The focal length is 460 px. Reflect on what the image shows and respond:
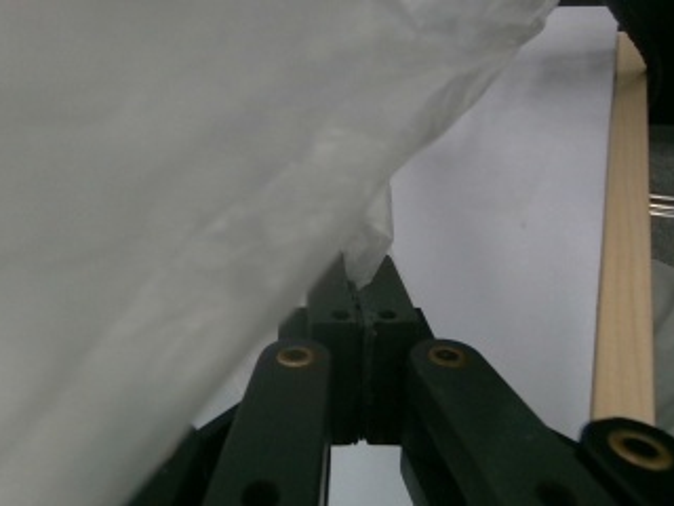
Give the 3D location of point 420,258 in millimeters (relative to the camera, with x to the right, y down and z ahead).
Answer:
(45, 3, 253)

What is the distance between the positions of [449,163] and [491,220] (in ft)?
0.198

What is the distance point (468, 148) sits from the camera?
1.058 feet

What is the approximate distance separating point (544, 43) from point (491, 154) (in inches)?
7.60

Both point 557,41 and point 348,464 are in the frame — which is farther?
point 557,41

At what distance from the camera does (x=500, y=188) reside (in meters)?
0.290

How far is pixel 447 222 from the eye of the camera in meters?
0.271

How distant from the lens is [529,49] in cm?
42.6

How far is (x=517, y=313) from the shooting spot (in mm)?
224

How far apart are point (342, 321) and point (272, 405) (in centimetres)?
2.2

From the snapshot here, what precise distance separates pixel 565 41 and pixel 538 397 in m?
0.368

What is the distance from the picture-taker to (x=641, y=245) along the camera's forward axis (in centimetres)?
25.4

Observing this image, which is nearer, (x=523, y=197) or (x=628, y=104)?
(x=523, y=197)

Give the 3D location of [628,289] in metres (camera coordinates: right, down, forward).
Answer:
(0.142, 0.018, 0.234)

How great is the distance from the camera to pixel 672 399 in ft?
0.904

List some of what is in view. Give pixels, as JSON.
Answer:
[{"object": "bag", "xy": [119, 211]}]

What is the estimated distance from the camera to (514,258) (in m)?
0.249

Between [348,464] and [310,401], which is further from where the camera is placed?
[348,464]
